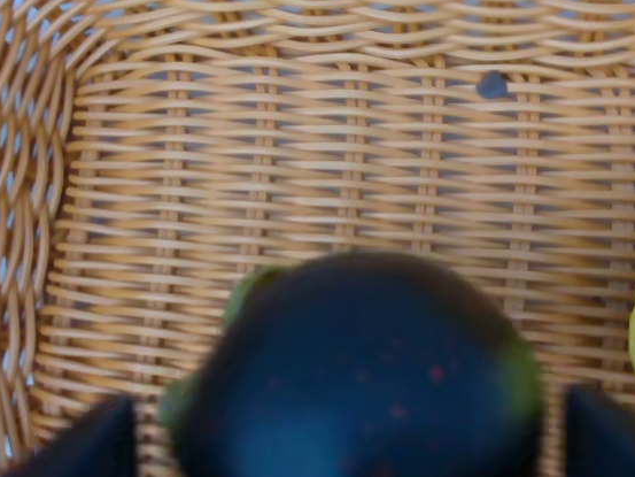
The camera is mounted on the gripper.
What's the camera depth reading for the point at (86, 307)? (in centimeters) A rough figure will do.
24 centimetres

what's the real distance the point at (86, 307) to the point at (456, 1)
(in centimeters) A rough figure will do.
16 centimetres

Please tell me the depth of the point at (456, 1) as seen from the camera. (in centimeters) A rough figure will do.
22 centimetres

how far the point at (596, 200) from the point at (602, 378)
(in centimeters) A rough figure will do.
6 centimetres

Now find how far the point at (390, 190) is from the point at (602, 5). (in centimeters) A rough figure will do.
9 centimetres

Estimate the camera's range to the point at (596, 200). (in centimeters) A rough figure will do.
22 centimetres

